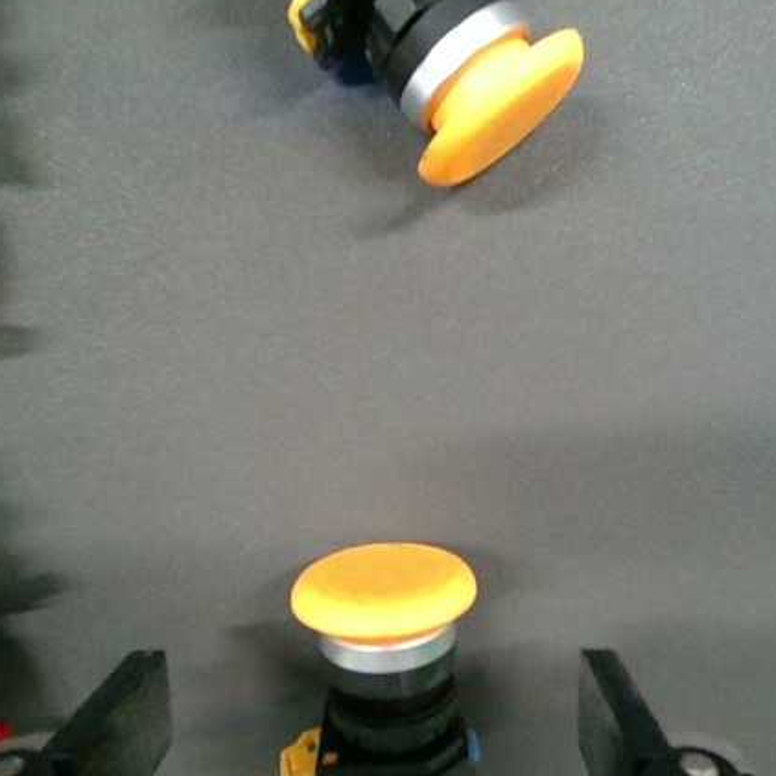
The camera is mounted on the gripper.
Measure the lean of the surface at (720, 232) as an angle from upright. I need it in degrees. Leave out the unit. 90
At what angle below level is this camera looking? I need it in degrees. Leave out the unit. 86
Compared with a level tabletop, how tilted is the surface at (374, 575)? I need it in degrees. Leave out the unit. 79
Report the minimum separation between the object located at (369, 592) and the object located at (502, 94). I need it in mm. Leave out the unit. 77
